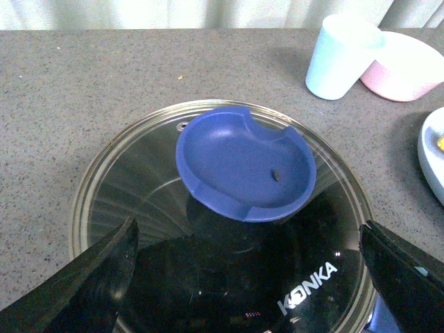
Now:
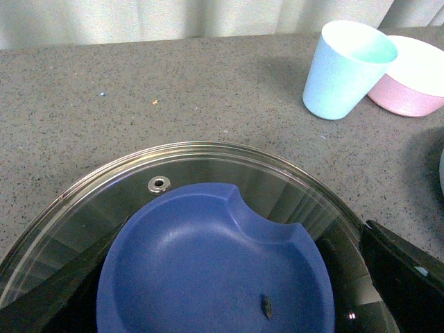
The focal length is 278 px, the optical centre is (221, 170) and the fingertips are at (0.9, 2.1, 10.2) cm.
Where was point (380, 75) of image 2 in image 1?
[370, 60]
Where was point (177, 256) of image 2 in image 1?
[217, 148]
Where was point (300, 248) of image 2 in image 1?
[293, 139]
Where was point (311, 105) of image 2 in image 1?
[312, 86]
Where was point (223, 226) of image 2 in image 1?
[242, 131]
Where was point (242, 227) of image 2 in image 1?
[255, 133]
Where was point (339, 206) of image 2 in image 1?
[329, 151]
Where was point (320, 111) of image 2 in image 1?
[320, 91]
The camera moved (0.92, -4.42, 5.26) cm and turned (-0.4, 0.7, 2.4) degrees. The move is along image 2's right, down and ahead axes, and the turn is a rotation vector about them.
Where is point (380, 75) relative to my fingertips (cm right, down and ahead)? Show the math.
Same point in image 1: (370, 60)
Lens distortion: small
Without the rotation = (370, 60) rotated by (0.4, -0.7, -2.4) degrees = (361, 52)
Shift in y = 52 - 75 = -23 px
Pixels from centre = 52 - 170 = -118 px
Depth = (focal length * move down - pixels from centre * move ahead) / shift = (278 * (-4.42) - (-118) * 5.26) / (-23) = (-1228.76 - (-620.68)) / (-23) = -608.08 / (-23) = 26.4 cm
Right of the camera: about 15.3 cm
Down from the camera: about -9.2 cm
From the fingertips = (right, down, depth) - fingertips = (15.3, -9.2, 26.4) - (0.9, 2.1, 10.2) = (14.4, -11.3, 16.2) cm
Between the fingers? no
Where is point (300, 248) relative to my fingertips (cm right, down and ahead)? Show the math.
Same point in image 1: (293, 139)
Lens distortion: small
Without the rotation = (293, 139) rotated by (0.4, -0.7, -2.4) degrees = (288, 134)
Shift in y = 134 - 248 = -114 px
Pixels from centre = 134 - 170 = -36 px
Depth = (focal length * move down - pixels from centre * move ahead) / shift = (278 * (-4.42) - (-36) * 5.26) / (-114) = (-1228.76 - (-189.36)) / (-114) = -1039.4 / (-114) = 9.1 cm
Right of the camera = (x - centre x) * depth / focal length = (300 - 221) * 9.1 / 278 = 2.6 cm
Down from the camera = (y - centre y) * depth / focal length = (248 - 170) * 9.1 / 278 = 2.6 cm
From the fingertips = (right, down, depth) - fingertips = (2.6, 2.6, 9.1) - (0.9, 2.1, 10.2) = (1.7, 0.5, -1.1) cm
Between the fingers? yes
